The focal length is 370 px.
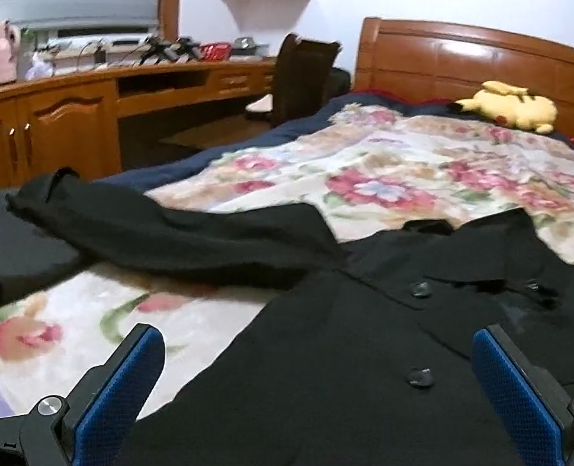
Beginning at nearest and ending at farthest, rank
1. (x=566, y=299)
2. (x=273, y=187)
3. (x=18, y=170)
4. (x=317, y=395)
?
(x=317, y=395), (x=566, y=299), (x=273, y=187), (x=18, y=170)

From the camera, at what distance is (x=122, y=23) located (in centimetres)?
147.4

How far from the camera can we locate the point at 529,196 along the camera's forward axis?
2.051ft

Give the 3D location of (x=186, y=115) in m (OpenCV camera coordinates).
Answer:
(-0.467, -0.528, 1.635)

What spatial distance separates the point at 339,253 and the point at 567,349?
225 millimetres

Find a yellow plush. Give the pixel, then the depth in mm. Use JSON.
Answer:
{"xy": [513, 106], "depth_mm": 1385}

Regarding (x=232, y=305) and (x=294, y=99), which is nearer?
(x=232, y=305)

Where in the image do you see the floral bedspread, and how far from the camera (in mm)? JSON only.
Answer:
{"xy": [451, 170], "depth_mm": 788}

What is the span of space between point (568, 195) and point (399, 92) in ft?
4.372

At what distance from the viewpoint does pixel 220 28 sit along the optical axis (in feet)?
6.802

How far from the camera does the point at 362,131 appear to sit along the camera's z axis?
118.1 centimetres

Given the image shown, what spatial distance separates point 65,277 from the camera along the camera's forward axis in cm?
31.4

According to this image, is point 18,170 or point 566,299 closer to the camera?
point 566,299

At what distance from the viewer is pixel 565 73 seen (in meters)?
1.370

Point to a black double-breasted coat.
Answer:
[414,364]

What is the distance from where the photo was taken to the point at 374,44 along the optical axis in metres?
1.825

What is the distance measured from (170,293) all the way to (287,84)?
1.248 meters

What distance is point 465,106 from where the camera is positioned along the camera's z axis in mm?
1490

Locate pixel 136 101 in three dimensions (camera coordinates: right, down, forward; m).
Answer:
(-0.566, -0.473, 1.270)

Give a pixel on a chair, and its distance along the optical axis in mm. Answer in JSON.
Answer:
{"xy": [305, 80], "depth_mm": 1496}

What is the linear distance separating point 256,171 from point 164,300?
41.4 cm
